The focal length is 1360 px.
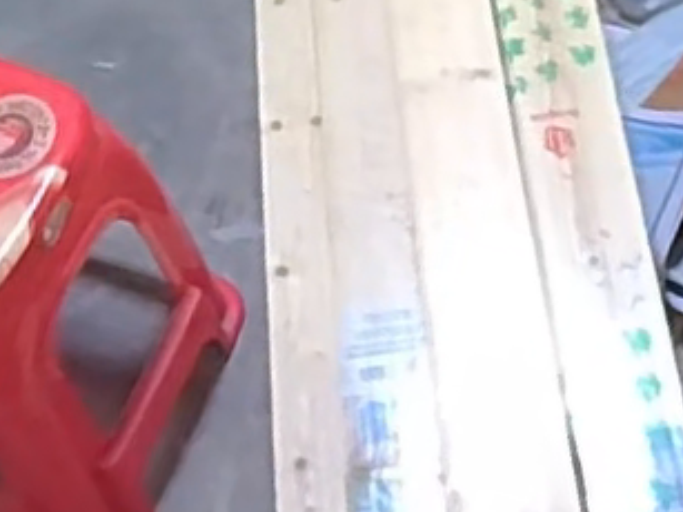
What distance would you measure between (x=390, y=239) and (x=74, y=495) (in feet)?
1.433

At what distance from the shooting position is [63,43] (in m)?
2.033

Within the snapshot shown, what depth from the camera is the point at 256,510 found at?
159.9 centimetres

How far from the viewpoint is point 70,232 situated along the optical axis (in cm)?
128.5

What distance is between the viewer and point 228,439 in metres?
1.639

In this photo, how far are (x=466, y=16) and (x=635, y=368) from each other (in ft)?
1.213

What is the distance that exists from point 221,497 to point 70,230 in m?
0.470

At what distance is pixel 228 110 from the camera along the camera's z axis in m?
1.881

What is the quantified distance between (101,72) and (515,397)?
3.518 feet

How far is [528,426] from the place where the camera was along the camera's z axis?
110.8 cm

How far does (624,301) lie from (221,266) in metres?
0.655

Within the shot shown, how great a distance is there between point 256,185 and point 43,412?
0.514 metres

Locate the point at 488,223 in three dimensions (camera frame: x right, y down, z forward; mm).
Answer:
(125, -28, 1177)

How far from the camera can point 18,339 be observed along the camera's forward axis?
1287 millimetres

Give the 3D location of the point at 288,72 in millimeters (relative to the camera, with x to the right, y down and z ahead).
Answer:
(-72, -248, 1823)

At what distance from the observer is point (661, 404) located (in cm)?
118.4

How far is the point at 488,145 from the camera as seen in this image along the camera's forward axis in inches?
47.63

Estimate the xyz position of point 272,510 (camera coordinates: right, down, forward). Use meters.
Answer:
(-0.080, 0.290, 1.573)
